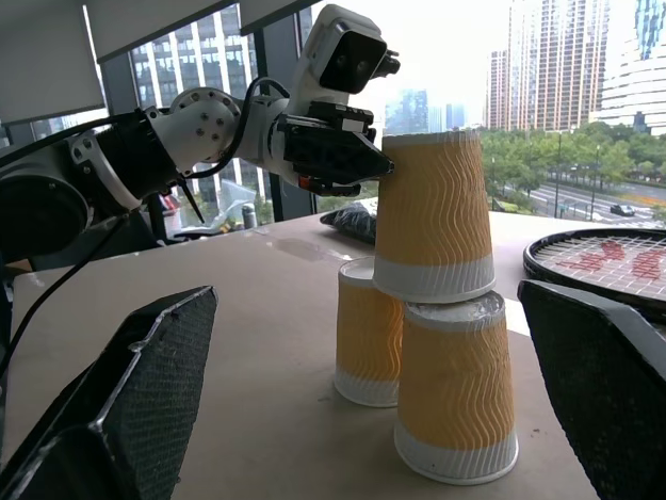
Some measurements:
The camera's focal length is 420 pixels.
### Compute the norm of the vector from the top cup at [434, 214] to the spot at [290, 473]. Report lengths in meters. Leave out the unit. If it isn't there, say "not visible".
0.154

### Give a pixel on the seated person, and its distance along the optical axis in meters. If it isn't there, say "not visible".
not visible

### How far away does the spot at [211, 123] sit from the point where this was shot? Report lengths in meters. Leave out the unit.
0.313

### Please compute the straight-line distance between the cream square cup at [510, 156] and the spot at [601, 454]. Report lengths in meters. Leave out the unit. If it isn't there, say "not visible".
not visible

